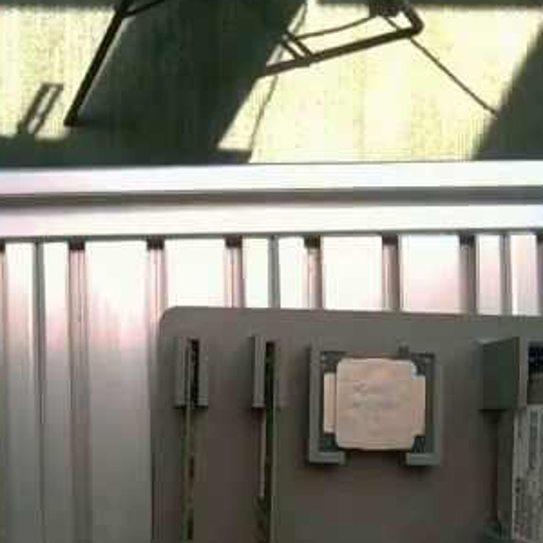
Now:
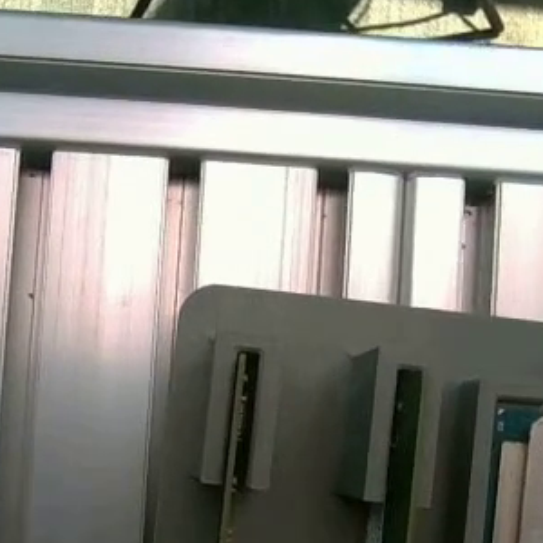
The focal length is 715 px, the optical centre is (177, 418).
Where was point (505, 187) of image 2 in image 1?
[325, 239]
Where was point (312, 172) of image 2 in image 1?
[222, 241]
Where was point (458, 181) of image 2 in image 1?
[300, 239]
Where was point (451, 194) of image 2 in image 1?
[297, 246]
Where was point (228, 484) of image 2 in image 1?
[188, 405]
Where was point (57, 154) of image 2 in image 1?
[87, 243]
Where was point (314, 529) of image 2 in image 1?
[236, 426]
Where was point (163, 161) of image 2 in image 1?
[144, 242]
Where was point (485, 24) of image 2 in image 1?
[407, 23]
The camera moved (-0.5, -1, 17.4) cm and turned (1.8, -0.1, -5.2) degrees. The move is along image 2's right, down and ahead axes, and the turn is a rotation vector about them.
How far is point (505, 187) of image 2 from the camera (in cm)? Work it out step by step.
In image 1: (325, 239)
Lens distortion: small
Corrected for the turn = (325, 239) rotated by (-1.8, 0.1, 5.2) degrees = (340, 277)
Parallax in x = 340 − 505 = -165 px
Pixels from centre = 340 − 177 = 163 px
Depth = (focal length × move right − pixels from centre × move ahead) / parallax = (715 × (-0.5) − 163 × 17.4) / (-165) = (-357.5 − 2836.2) / (-165) = -3193.7 / (-165) = 19.4 cm
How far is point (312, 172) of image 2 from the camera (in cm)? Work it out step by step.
In image 1: (222, 241)
Lens distortion: small
Corrected for the turn = (222, 241) rotated by (-1.8, 0.1, 5.2) degrees = (238, 269)
Parallax in y = 269 − 172 = 97 px
Pixels from centre = 269 − 418 = -149 px
Depth = (focal length × move down − pixels from centre × move ahead) / parallax = (715 × (-1) − (-149) × 17.4) / 97 = (-715 − (-2592.6)) / 97 = 1877.6 / 97 = 19.4 cm
